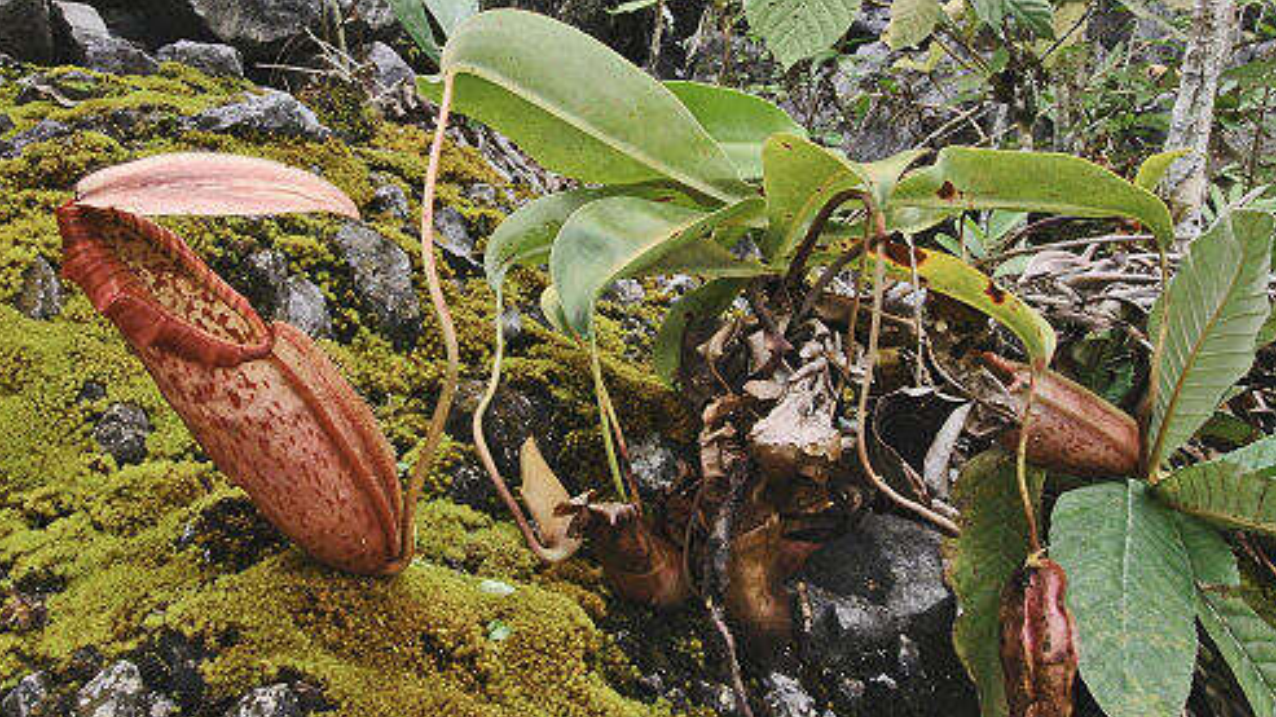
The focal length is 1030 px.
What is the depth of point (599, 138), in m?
0.628
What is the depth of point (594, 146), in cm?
64.7
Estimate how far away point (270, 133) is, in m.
0.959
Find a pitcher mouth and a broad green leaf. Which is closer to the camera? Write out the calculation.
Pitcher mouth: pixel (159, 288), depth ≈ 54.0 cm
Broad green leaf: pixel (578, 104), depth ≈ 62.5 cm
Compare the depths: 54.0 < 62.5
Answer: pitcher mouth
